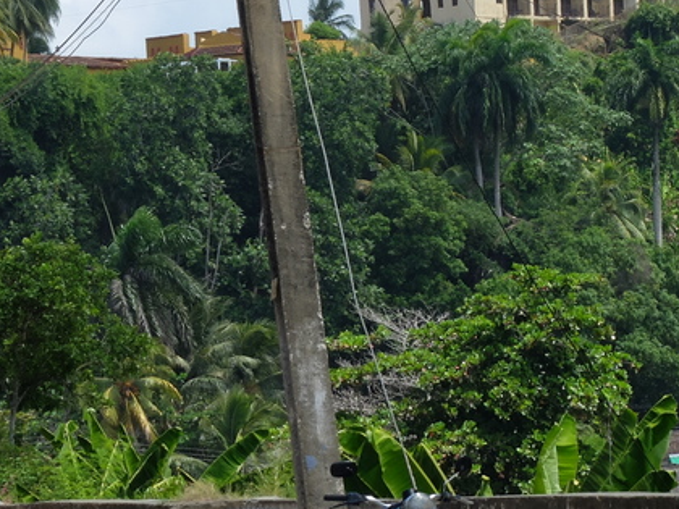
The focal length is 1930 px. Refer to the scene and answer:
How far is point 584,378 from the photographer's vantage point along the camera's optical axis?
34794mm

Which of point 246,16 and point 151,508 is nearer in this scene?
point 246,16

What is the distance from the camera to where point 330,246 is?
258 feet

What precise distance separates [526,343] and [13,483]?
30.9ft

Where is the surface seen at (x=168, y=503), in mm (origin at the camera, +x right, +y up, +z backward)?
(-1930, -2814, -21736)

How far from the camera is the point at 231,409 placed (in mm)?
45226

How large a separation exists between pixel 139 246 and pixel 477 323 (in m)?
41.1

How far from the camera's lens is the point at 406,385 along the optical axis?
2150 inches

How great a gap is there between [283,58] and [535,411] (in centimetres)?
1930

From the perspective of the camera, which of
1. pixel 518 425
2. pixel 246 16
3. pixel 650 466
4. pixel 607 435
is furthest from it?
pixel 518 425

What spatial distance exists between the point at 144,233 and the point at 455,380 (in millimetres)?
41953

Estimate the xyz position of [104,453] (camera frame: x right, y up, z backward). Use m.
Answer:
(-3.66, -3.09, -29.91)

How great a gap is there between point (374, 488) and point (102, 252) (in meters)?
56.1

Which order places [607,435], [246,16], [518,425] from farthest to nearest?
[518,425] > [607,435] > [246,16]

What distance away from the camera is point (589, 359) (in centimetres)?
3522

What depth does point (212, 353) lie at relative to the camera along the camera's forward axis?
7076cm

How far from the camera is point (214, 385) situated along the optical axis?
6745 centimetres

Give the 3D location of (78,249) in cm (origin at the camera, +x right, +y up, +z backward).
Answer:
(-566, 10, -4193)

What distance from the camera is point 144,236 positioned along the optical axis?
75.4 m

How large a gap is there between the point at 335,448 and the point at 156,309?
59.2m

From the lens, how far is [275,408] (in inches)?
1971

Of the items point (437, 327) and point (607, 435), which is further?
point (437, 327)
